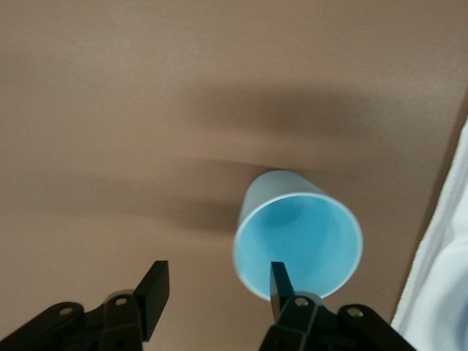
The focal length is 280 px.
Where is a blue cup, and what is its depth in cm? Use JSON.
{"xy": [299, 235], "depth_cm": 23.6}
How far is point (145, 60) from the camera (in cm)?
21.1
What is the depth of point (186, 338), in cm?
29.0
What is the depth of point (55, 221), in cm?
24.9
